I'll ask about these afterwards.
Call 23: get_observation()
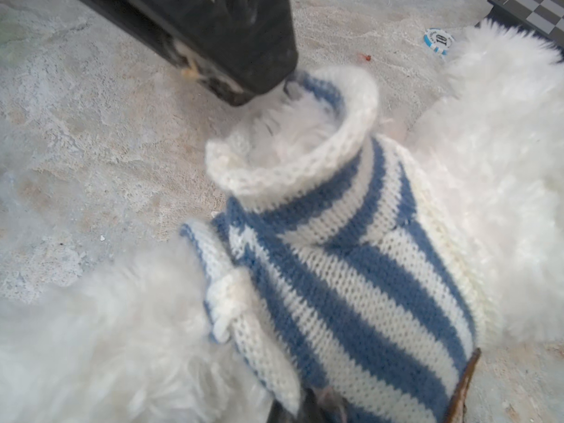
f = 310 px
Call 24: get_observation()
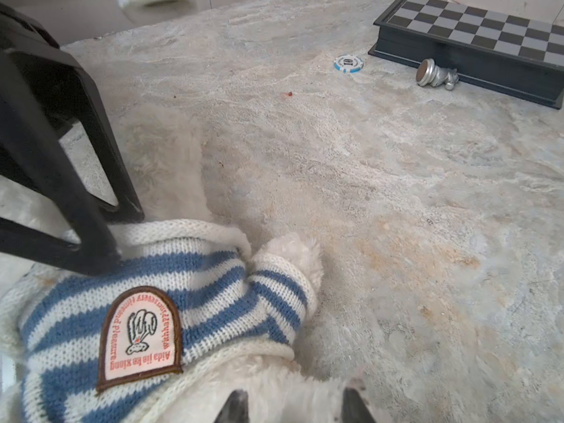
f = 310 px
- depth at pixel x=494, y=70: 39.4 cm.
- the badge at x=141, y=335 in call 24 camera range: 13.2 cm.
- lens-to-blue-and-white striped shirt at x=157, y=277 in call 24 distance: 14.5 cm.
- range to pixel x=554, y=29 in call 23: 33.7 cm.
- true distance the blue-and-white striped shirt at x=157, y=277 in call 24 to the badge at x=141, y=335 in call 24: 2.4 cm.
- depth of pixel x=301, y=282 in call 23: 8.3 cm.
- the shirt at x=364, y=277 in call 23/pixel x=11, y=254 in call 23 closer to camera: The shirt at x=364, y=277 in call 23.
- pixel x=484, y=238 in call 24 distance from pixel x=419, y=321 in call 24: 10.2 cm.
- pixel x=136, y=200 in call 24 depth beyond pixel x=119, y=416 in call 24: 5.7 cm.
